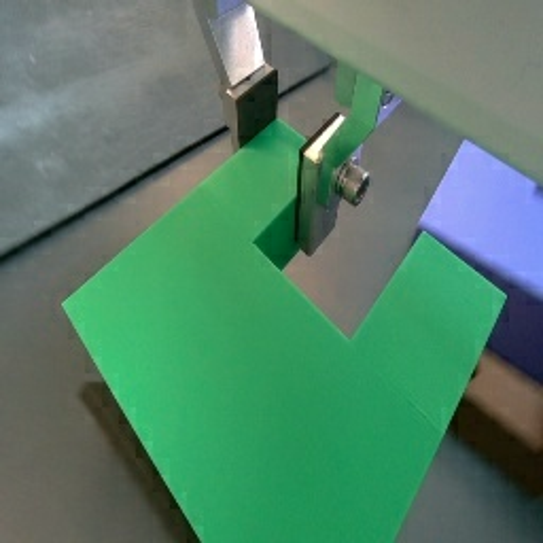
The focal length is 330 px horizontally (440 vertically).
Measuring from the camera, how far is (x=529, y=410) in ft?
0.59

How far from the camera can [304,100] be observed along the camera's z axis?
0.47 meters

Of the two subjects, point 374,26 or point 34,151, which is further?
point 34,151

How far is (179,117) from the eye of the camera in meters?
0.36

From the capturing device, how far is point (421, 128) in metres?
0.45

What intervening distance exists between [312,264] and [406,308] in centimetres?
17.8

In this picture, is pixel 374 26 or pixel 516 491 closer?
pixel 374 26

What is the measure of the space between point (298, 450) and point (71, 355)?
0.615ft

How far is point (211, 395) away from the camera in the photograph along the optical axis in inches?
3.59

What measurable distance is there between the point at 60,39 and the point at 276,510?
0.35 m

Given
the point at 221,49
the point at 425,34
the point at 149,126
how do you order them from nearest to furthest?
the point at 425,34 < the point at 221,49 < the point at 149,126

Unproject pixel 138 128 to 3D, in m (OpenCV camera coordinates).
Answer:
(-0.126, -0.107, 0.329)

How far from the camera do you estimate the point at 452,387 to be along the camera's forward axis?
0.303 ft

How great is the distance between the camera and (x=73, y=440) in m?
0.18

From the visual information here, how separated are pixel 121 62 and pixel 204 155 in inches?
4.12

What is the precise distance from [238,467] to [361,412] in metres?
0.03

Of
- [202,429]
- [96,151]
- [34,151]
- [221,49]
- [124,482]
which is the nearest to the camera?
[202,429]

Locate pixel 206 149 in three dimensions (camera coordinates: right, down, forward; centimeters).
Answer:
(-6.6, -10.3, 37.3)

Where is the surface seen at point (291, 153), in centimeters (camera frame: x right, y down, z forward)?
(1.1, -3.6, 13.4)

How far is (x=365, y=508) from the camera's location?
3.12 inches

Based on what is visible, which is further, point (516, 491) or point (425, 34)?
point (516, 491)

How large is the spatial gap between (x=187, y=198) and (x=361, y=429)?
8.3 cm

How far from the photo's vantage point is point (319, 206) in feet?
0.40
